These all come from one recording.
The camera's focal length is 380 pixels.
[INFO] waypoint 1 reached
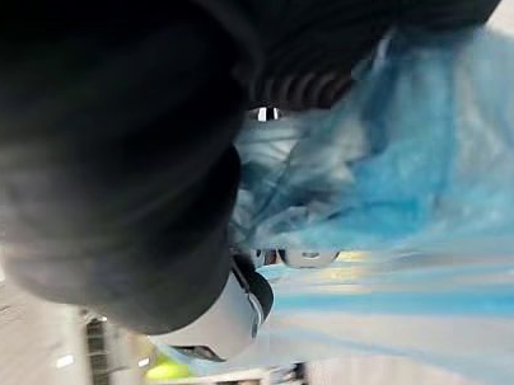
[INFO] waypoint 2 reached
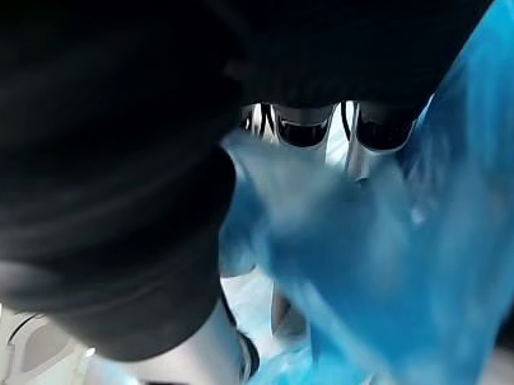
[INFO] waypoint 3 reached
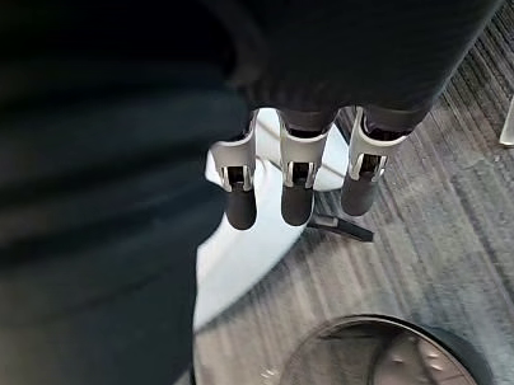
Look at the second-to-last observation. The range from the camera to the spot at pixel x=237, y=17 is 5.3cm.
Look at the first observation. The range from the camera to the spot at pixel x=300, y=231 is 10.7cm.
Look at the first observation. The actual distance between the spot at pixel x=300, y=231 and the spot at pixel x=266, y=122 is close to 3.2cm.
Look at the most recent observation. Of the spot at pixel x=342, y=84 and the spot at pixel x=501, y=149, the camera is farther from the spot at pixel x=501, y=149.
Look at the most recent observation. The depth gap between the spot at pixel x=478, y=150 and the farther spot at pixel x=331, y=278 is 10.9cm.
